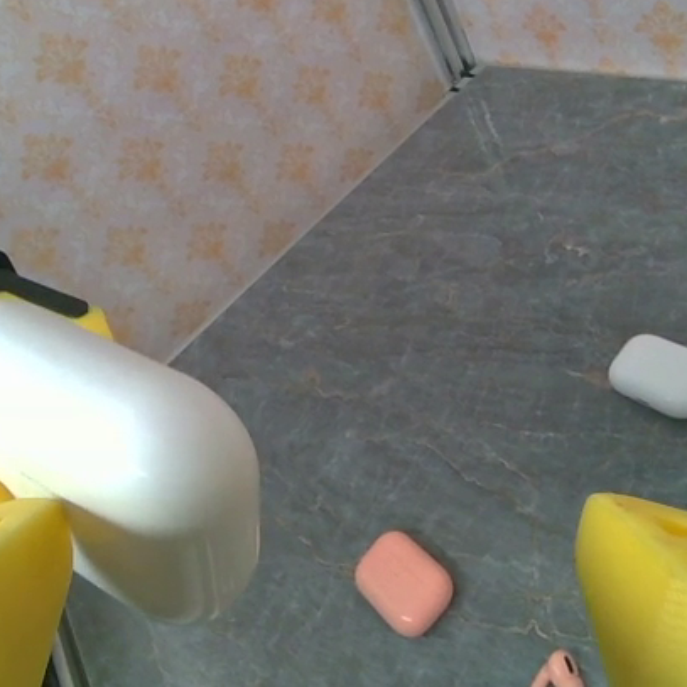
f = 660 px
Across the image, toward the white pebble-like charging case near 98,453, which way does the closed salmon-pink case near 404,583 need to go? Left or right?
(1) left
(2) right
(1) left
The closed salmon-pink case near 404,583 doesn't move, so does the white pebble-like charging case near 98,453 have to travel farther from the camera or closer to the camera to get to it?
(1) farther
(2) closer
(1) farther
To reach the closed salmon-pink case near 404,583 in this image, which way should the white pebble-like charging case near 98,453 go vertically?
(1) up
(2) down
(2) down
